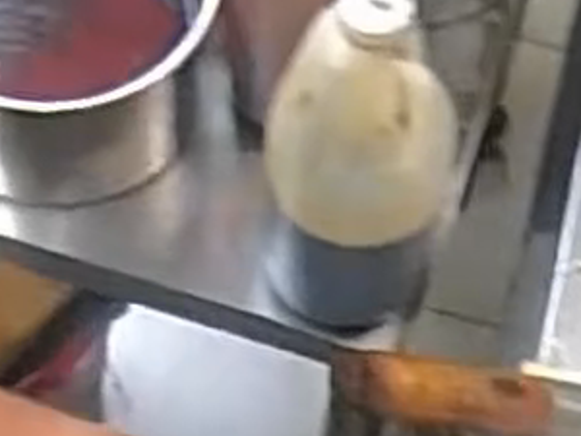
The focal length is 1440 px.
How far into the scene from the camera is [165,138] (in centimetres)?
81.7

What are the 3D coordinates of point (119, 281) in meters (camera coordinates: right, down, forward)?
(-0.090, 0.034, 0.755)

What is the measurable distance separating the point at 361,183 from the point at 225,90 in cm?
22.4

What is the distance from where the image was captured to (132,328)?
1110mm

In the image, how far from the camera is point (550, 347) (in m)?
0.78

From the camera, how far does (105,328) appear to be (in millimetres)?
1112

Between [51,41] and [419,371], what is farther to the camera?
[51,41]

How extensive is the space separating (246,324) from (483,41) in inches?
10.02

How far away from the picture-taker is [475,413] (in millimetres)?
687

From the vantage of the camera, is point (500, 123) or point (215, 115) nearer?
point (215, 115)

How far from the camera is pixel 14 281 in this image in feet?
3.59

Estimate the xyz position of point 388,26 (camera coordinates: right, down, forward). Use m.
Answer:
(0.041, -0.081, 0.614)

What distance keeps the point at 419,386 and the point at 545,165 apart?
1123 mm

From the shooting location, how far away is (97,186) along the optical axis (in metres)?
0.82

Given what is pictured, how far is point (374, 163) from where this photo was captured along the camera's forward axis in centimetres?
65.6

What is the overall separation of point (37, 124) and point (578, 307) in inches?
12.48

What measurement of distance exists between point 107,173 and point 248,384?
0.34 m

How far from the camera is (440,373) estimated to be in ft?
2.25

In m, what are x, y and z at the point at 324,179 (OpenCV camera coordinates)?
(0.015, -0.018, 0.672)

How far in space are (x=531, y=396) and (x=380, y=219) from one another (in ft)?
0.37

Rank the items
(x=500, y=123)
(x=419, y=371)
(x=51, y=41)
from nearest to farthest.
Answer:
(x=419, y=371)
(x=51, y=41)
(x=500, y=123)

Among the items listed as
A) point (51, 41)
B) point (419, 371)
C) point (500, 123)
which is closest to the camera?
point (419, 371)

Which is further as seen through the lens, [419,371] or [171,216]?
[171,216]
